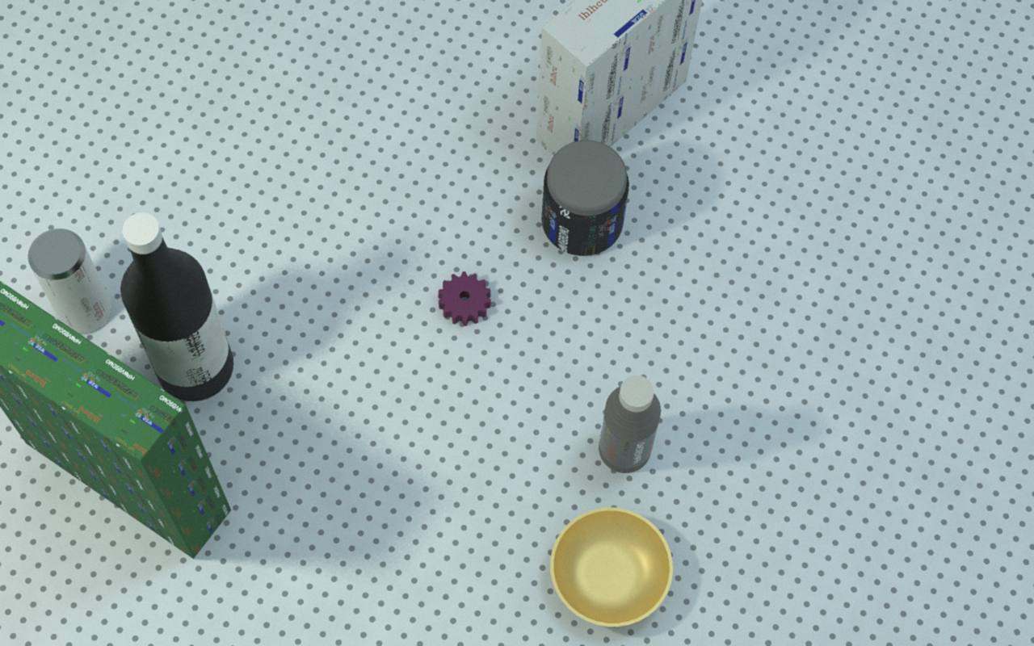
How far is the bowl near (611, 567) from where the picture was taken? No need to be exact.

Estimated at 6ft.

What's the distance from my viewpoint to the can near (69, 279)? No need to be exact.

Close to 5ft.

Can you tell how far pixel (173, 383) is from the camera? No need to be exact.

That's 6ft.

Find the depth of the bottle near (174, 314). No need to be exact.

Roughly 5ft from the viewpoint.

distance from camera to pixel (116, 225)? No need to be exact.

6ft from the camera.

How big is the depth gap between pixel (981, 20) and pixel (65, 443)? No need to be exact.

Around 1ft deeper.

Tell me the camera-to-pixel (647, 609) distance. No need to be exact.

Pixel (647, 609) sits about 5ft away.

